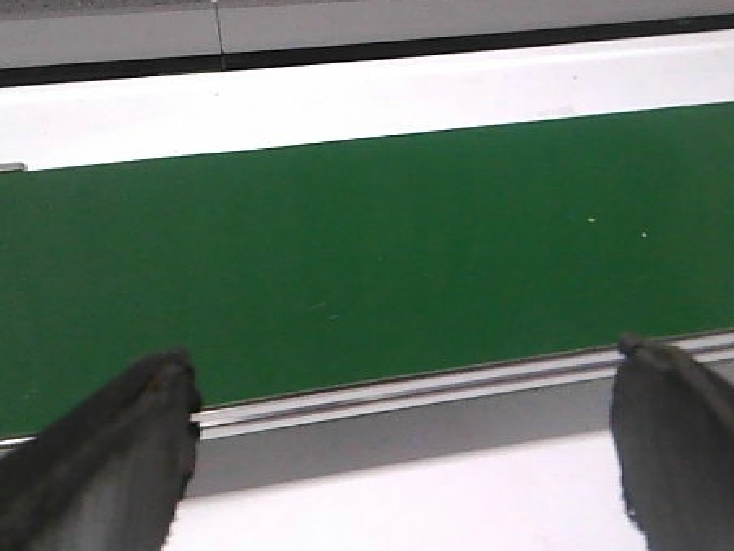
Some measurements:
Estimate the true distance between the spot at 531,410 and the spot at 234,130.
About 268 mm
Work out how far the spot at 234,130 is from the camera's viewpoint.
About 526 mm
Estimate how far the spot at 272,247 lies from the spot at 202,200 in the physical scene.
About 47 mm
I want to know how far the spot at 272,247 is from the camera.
About 371 mm
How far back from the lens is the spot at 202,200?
About 391 mm
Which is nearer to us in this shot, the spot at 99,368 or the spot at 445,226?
The spot at 99,368
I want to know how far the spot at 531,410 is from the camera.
About 396 mm
